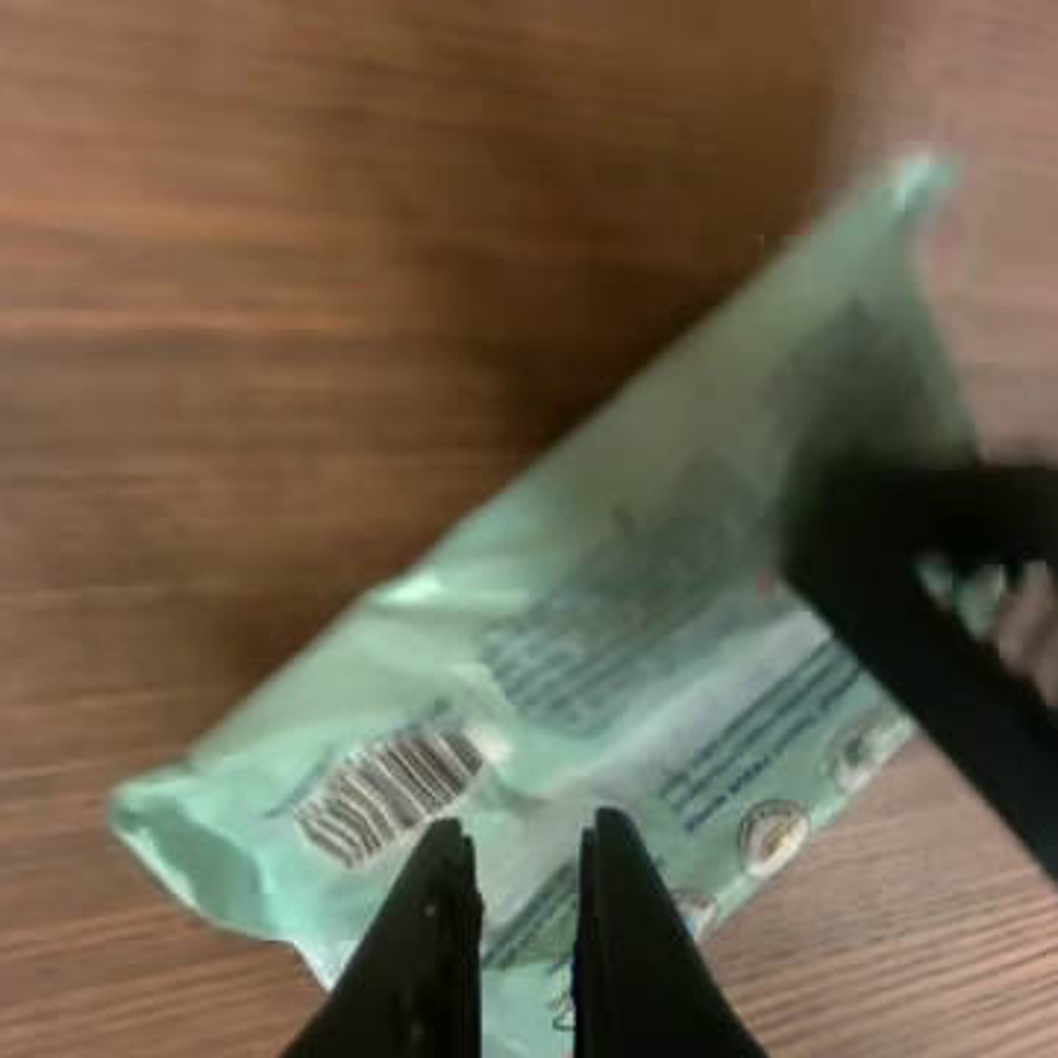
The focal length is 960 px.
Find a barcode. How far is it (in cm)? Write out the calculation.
Pixel: (395, 783)
Edges: (310, 837), (468, 735)
Size in pixels = sqrt((468 - 310)^2 + (837 - 735)^2) = 188 px
True size: about 2.4 cm
Distance = focal length * true size / size in pixels = 960 * 2.4 / 188 = 12.3 cm
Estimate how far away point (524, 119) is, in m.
0.12
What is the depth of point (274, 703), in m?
0.12
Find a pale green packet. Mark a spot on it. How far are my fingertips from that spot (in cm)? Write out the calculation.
Where the fingertips would meet: at (521, 869), depth: about 9.5 cm
Pale green packet: at (592, 665), depth: about 12.5 cm
Forward = object depth - fingertip depth = 12.5 - 9.5 = 3.0 cm
Right of the fingertips: about 0.9 cm
Down from the fingertips: about -1.6 cm
Total distance = sqrt(forward^2 + right^2 + down^2) = sqrt(3.0^2 + 0.9^2 + (-1.6)^2) = 3.5 cm
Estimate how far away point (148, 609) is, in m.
0.12
